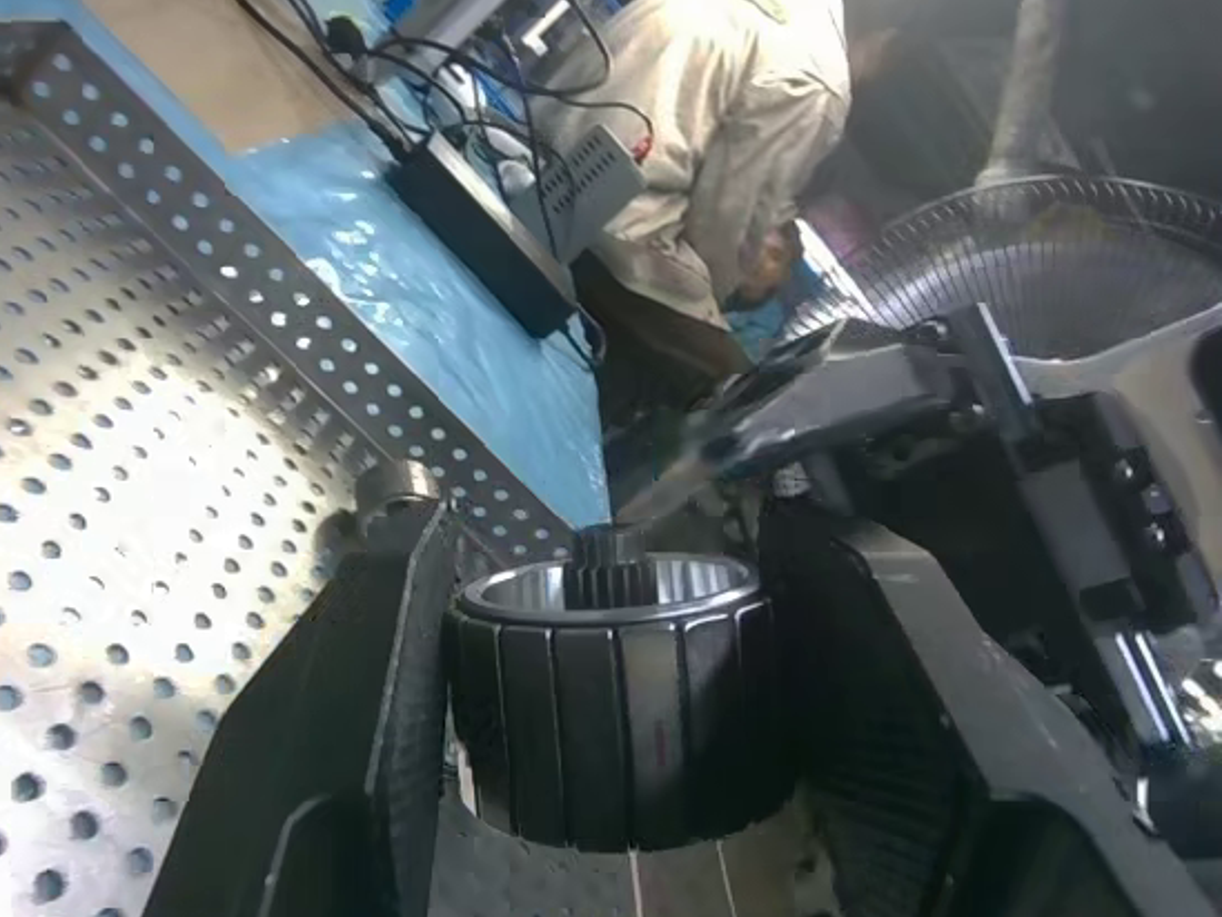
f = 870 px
the ribbed metal roller width, estimated: 3.4 cm.
sensor-to-ribbed metal roller distance: 8.3 cm.
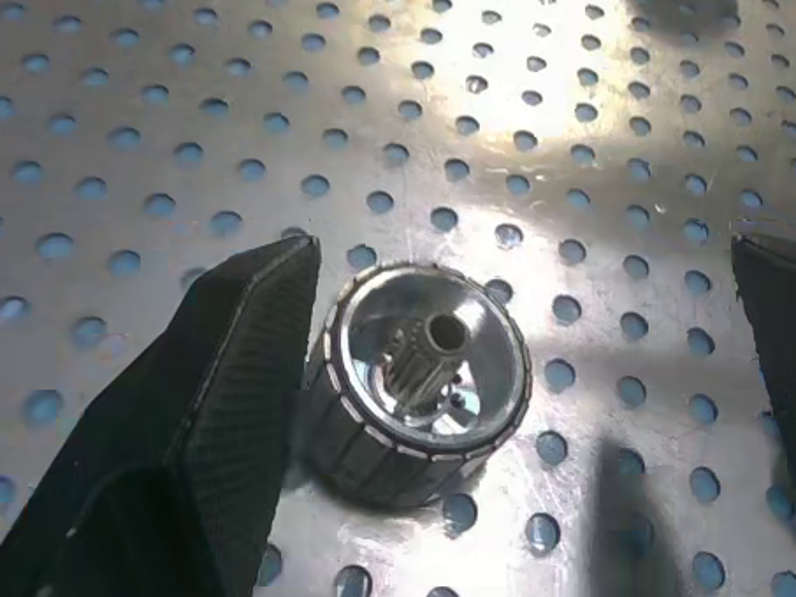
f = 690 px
the roller width, estimated: 4.2 cm.
sensor-to-roller distance: 10.5 cm.
